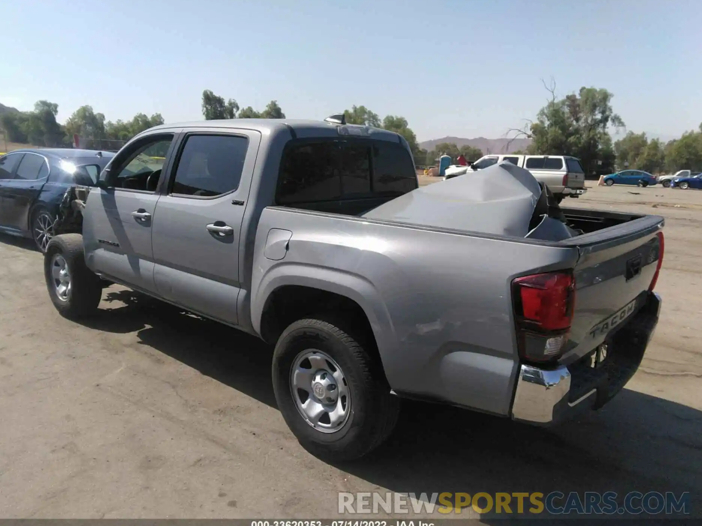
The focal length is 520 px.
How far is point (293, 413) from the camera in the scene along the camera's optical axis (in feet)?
10.8

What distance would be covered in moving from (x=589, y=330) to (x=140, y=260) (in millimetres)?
3626

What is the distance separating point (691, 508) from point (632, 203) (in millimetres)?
20817

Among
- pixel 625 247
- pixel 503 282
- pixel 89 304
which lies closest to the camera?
pixel 503 282

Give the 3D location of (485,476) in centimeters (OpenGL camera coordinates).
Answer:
(80, -127, -310)

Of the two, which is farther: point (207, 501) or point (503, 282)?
point (207, 501)

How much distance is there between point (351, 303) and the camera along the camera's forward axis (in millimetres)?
3064

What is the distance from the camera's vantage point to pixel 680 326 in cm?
571

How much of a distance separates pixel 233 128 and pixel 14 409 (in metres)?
2.57

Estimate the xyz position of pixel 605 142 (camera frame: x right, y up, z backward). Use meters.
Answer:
(32.39, 15.29, -66.40)

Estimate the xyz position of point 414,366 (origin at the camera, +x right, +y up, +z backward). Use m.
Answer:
(0.33, -0.53, -2.67)

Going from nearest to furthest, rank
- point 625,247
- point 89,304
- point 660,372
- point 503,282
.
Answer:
point 503,282
point 625,247
point 660,372
point 89,304

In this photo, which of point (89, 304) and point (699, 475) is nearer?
point (699, 475)

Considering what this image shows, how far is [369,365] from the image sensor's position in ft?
9.48

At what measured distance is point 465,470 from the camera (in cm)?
316

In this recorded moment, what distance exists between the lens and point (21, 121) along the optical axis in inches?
2717

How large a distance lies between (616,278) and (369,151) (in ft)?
7.58

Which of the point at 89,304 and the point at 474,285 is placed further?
the point at 89,304

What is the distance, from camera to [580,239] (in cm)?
249

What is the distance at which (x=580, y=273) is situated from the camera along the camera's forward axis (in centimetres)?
240

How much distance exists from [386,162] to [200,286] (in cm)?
191

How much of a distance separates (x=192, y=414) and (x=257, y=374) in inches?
31.8

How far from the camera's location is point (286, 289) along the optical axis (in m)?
3.35
